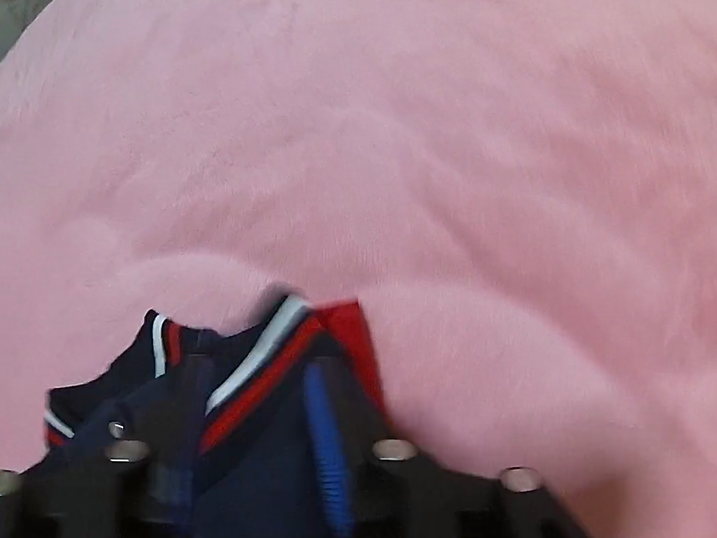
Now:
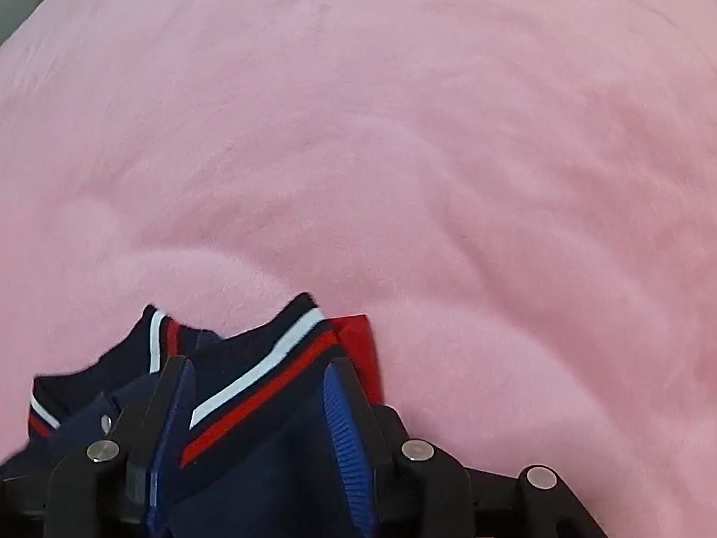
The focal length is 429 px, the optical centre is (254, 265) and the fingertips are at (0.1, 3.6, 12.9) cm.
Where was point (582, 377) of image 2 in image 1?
[578, 342]
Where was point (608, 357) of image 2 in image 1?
[602, 319]
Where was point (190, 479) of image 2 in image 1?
[201, 476]
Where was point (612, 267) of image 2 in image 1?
[598, 228]
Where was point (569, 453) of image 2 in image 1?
[571, 420]
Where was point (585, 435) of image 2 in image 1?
[585, 400]
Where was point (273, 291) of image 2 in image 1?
[268, 286]
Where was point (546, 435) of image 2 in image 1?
[546, 404]
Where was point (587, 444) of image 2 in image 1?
[588, 410]
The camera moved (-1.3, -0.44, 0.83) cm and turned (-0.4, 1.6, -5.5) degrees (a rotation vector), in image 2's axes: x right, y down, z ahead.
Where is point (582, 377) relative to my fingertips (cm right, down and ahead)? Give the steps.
Same point in image 1: (578, 342)
Lens distortion: too large to triangulate
Estimated depth ≈ 16.8 cm
Right of the camera ≈ 17.0 cm
Down from the camera ≈ 5.8 cm
Offset = (right, down, depth) - fingertips = (17.0, 5.8, 16.8) - (0.1, 3.6, 12.9) = (16.9, 2.2, 3.9) cm
Is that point where the fingertips would close? no
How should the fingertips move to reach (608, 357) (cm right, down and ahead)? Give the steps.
Same point in image 1: (602, 319)
Lens distortion: too large to triangulate
Estimated depth ≈ 16.3 cm
Right of the camera ≈ 18.6 cm
Down from the camera ≈ 4.8 cm
Offset = (right, down, depth) - fingertips = (18.6, 4.8, 16.3) - (0.1, 3.6, 12.9) = (18.5, 1.2, 3.4) cm
Is that point where the fingertips would close? no
